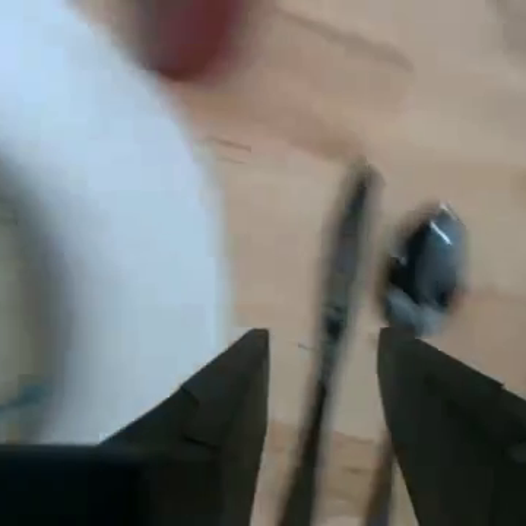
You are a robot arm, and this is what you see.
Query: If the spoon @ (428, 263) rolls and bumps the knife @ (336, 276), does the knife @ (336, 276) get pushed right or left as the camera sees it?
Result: left
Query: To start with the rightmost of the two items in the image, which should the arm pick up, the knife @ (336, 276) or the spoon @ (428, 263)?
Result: the spoon
